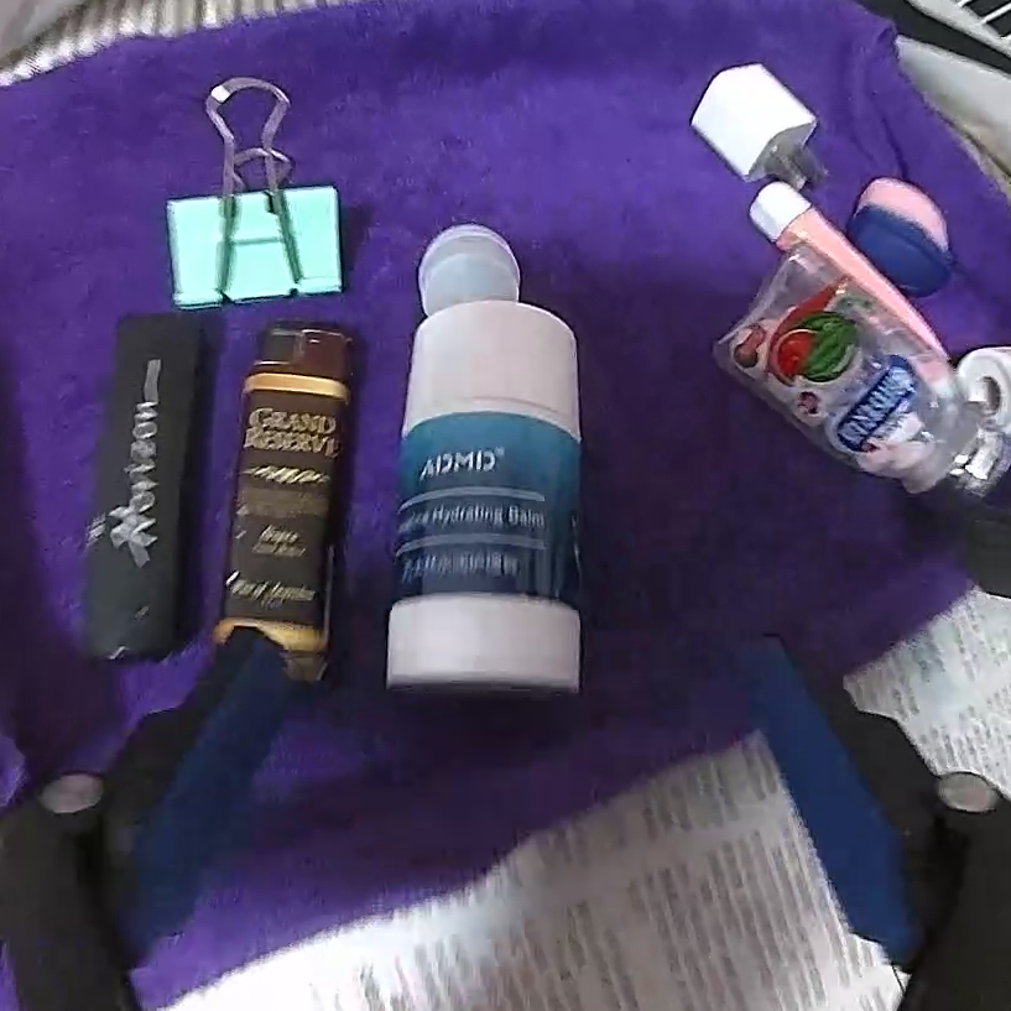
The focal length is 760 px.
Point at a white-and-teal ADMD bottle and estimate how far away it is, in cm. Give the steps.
Pixel: (490, 467)
Endpoints: (398, 458), (580, 461)
Size in pixels = √((580 − 398)² + (461 − 458)²) = 182 px
True size ≈ 3.4 cm
Distance from the camera = focal length × true size ÷ size in pixels = 760 × 3.4 ÷ 182 = 14.2 cm
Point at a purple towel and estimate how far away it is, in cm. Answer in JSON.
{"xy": [631, 102], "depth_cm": 23.4}
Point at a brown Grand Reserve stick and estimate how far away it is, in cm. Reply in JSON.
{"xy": [286, 496], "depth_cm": 15.0}
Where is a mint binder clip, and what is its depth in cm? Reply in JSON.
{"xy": [256, 241], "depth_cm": 17.1}
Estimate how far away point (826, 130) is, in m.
0.253
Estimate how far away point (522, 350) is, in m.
0.149
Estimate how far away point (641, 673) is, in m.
0.158
